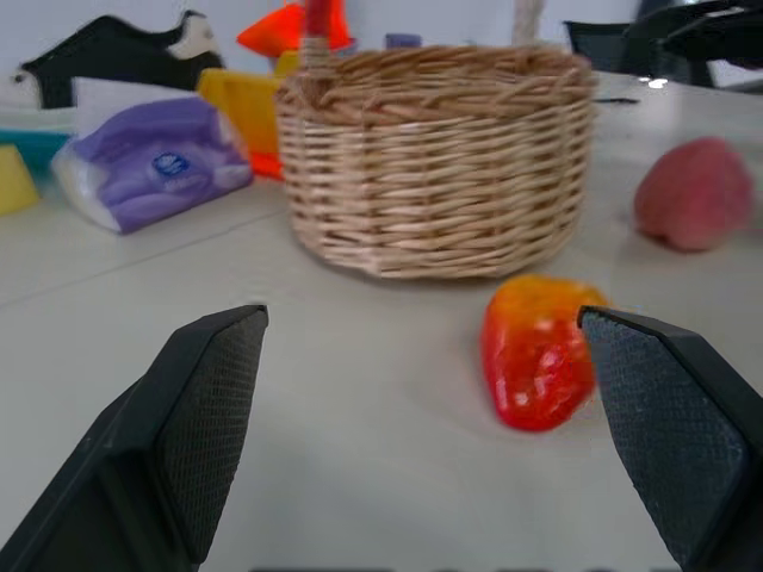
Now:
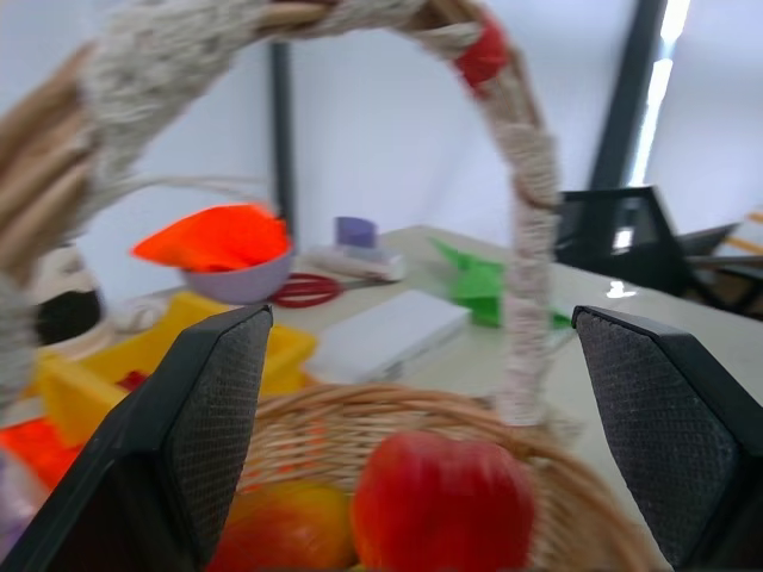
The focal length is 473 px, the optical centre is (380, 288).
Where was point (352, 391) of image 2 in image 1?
[422, 53]
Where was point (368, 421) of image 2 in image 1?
[432, 76]
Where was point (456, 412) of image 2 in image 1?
[487, 56]
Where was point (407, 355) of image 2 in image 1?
hidden
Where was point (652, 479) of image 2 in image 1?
on the gripper
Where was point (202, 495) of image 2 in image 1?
on the gripper
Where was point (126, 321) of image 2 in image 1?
hidden
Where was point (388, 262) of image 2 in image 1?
hidden
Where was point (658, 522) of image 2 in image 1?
on the gripper
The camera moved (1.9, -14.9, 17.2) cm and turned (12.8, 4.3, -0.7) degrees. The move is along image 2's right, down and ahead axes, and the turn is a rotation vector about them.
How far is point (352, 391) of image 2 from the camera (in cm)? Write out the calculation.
In image 1: (422, 53)
Lens distortion: small
With the camera's turn undone = (422, 53) rotated by (-12.8, -4.3, 0.7) degrees = (386, 174)
Disparity in y = 174 - 391 = -217 px
Pixels from centre = 174 - 288 = -114 px
Depth = (focal length × move down - pixels from centre × move ahead) / disparity = (473 × (-14.9) - (-114) × 17.2) / (-217) = (-7047.7 - (-1960.8)) / (-217) = -5086.9 / (-217) = 23.4 cm
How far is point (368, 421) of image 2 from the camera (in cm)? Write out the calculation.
In image 1: (432, 76)
Lens distortion: small
With the camera's turn undone = (432, 76) rotated by (-12.8, -4.3, 0.7) degrees = (396, 194)
Disparity in y = 194 - 421 = -227 px
Pixels from centre = 194 - 288 = -94 px
Depth = (focal length × move down - pixels from centre × move ahead) / disparity = (473 × (-14.9) - (-94) × 17.2) / (-227) = (-7047.7 - (-1616.8)) / (-227) = -5430.9 / (-227) = 23.9 cm
